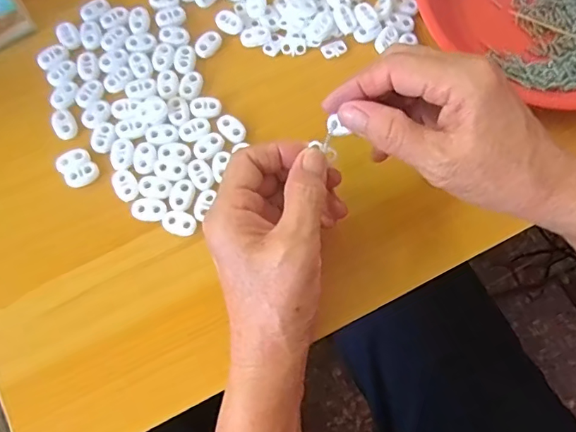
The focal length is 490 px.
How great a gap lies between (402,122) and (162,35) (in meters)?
0.204

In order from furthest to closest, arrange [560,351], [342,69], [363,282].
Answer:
[560,351] > [342,69] > [363,282]

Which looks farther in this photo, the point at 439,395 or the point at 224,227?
the point at 439,395

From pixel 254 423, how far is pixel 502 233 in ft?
0.655

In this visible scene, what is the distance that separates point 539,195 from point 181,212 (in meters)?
0.216

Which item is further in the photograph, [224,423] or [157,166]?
[157,166]

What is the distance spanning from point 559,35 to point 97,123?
0.349 m

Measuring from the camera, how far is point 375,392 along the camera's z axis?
16.47 inches

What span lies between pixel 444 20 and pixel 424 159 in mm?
172

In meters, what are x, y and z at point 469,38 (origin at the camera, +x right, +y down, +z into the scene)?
(0.138, -0.135, 0.375)

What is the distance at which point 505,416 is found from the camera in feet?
1.221

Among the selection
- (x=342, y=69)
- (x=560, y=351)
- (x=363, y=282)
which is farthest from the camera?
(x=560, y=351)

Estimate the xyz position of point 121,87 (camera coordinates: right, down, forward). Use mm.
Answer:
(-119, -92, 353)

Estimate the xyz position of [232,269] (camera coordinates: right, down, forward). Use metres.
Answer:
(-0.030, 0.029, 0.265)

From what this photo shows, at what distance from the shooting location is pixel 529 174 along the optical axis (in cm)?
25.0

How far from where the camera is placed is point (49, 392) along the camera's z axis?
0.295 meters

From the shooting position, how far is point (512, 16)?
0.382m

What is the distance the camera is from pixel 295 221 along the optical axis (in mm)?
257

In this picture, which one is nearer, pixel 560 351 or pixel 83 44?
pixel 83 44

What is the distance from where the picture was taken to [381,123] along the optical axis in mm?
267

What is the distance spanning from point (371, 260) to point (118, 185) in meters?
0.180

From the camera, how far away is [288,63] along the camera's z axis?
1.218 feet

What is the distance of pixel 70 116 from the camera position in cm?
34.6
